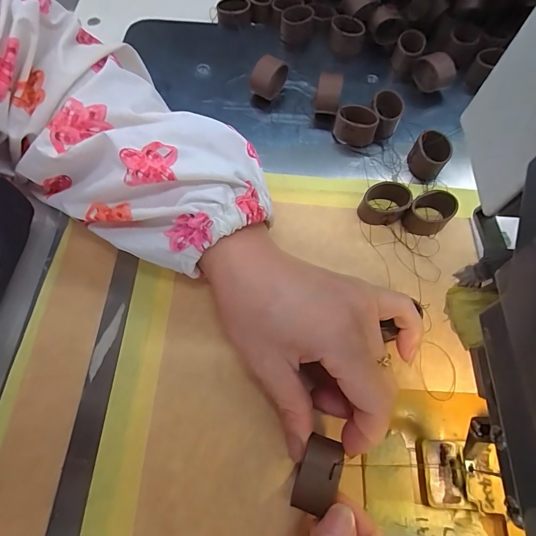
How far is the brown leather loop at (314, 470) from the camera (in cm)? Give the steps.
Edges: (330, 438), (309, 513)
True size ≈ 3.7 cm
Size in pixels = √((330 − 309)² + (513 − 438)²) = 78 px
Focal length ≈ 350 px
Depth = focal length × true size ÷ size in pixels = 350 × 3.7 ÷ 78 = 16.6 cm
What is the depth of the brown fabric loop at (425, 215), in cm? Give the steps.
Edges: (448, 192), (410, 233)
True size ≈ 3.8 cm
Size in pixels = √((448 − 410)² + (233 − 192)²) = 56 px
Depth = focal length × true size ÷ size in pixels = 350 × 3.8 ÷ 56 = 23.8 cm
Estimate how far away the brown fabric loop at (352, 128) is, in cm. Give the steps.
Edges: (333, 126), (377, 126)
True size ≈ 3.4 cm
Size in pixels = 377 − 333 = 44 px
Depth = focal length × true size ÷ size in pixels = 350 × 3.4 ÷ 44 = 27.0 cm
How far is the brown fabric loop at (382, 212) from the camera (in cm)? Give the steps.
Edges: (358, 204), (411, 204)
True size ≈ 3.5 cm
Size in pixels = 411 − 358 = 53 px
Depth = focal length × true size ÷ size in pixels = 350 × 3.5 ÷ 53 = 23.1 cm
